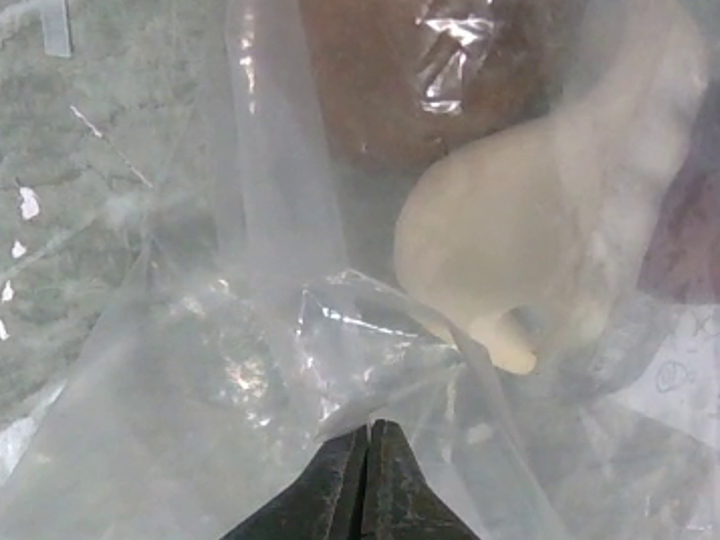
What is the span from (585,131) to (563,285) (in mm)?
37

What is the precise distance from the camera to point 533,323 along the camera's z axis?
201mm

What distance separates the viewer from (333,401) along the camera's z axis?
0.208 meters

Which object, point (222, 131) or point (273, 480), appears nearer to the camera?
point (222, 131)

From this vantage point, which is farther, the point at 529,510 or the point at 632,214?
the point at 529,510

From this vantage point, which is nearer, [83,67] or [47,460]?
[83,67]

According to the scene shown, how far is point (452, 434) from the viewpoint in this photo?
0.716ft

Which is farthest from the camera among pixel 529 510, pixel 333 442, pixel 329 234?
pixel 529 510

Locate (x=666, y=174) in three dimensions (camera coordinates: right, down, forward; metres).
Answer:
(0.078, -0.024, 0.200)

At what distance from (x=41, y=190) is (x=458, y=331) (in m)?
0.103

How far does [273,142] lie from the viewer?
18.7cm

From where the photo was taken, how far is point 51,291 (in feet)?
0.612

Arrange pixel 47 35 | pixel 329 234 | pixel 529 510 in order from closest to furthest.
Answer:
pixel 47 35 → pixel 329 234 → pixel 529 510

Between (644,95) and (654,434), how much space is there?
0.103 m

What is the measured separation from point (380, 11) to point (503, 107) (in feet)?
0.115

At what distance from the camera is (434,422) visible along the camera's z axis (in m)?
0.216

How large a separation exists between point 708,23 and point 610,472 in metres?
0.129

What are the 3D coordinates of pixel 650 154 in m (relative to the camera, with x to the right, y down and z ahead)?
(0.073, -0.029, 0.196)

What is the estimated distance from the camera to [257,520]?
9.5 cm

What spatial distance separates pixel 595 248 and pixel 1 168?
139 millimetres

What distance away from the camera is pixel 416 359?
0.682 feet

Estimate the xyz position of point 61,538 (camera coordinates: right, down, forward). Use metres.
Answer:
(-0.077, 0.070, 0.203)

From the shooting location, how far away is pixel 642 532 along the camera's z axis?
0.797 feet
